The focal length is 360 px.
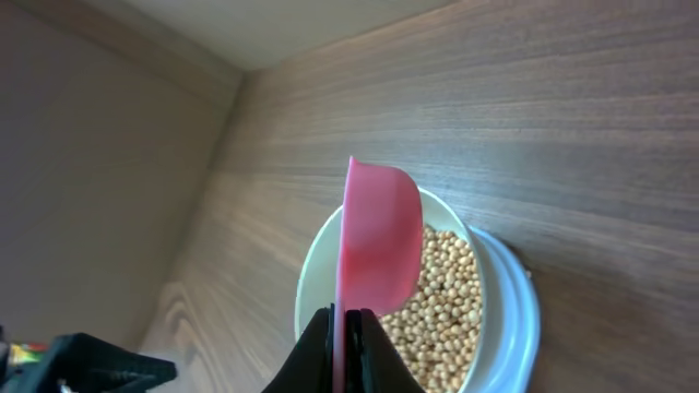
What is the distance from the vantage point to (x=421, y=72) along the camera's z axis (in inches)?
16.80

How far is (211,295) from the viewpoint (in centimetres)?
67.0

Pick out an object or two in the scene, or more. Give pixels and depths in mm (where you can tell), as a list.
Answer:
- scoop [382, 234]
- bowl [315, 277]: 307 mm

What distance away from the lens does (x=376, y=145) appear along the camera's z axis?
17.55 inches

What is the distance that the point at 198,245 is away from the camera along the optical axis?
2.627 feet

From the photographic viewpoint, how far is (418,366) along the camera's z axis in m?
0.25

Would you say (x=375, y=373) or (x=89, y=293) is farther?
(x=89, y=293)

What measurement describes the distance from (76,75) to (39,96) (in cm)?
8.0

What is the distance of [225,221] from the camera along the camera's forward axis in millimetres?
725

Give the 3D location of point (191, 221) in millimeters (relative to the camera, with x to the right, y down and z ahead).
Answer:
(-386, 63, 885)

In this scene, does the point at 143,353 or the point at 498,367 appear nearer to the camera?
the point at 498,367

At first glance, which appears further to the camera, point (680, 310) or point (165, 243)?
point (165, 243)

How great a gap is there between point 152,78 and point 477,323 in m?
0.86

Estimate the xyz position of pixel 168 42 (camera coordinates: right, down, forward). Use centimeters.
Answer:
(-41.2, -35.9, 81.7)

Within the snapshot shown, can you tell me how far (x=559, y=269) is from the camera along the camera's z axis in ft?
0.83

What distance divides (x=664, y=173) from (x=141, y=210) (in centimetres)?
93.3

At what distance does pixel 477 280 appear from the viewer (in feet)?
0.81

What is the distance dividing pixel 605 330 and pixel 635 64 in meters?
0.19
